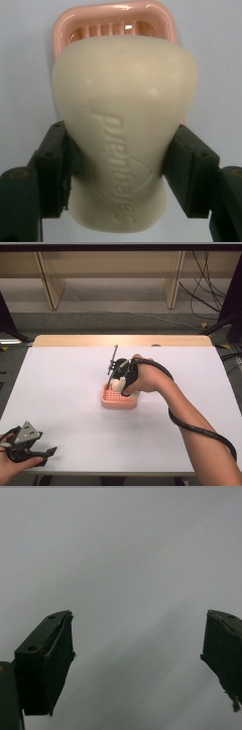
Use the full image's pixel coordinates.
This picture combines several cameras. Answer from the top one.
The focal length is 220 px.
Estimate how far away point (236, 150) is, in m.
0.201
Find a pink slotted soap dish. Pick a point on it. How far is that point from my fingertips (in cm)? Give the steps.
Where the fingertips would meet: pixel (112, 133), depth ≈ 11.2 cm
Pink slotted soap dish: pixel (114, 23), depth ≈ 16.4 cm
Forward = object depth − fingertip depth = 16.4 − 11.2 = 5.2 cm
Right of the fingertips ≈ 0.5 cm
Down from the fingertips ≈ -8.0 cm
Straight-line distance = √(forward² + right² + down²) = √(5.2² + 0.5² + (-8.0)²) = 9.6 cm
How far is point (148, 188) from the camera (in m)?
0.088
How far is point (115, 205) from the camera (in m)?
0.089
